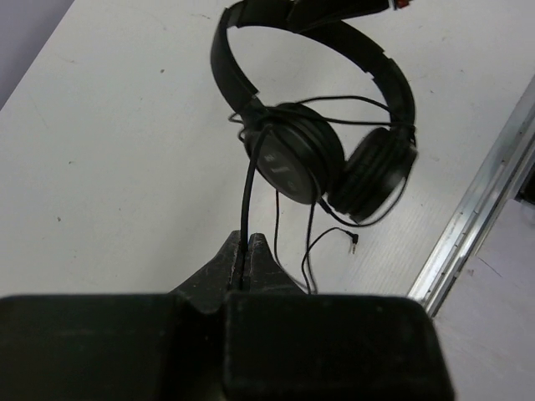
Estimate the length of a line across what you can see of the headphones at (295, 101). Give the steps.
Physical size: about 15.3 cm
Edges: (210, 63), (416, 155)
Apparent size = sqrt((416 - 210)^2 + (155 - 63)^2) = 226 px
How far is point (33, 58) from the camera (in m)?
0.56
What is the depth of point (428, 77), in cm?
46.3
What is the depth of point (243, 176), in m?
0.48
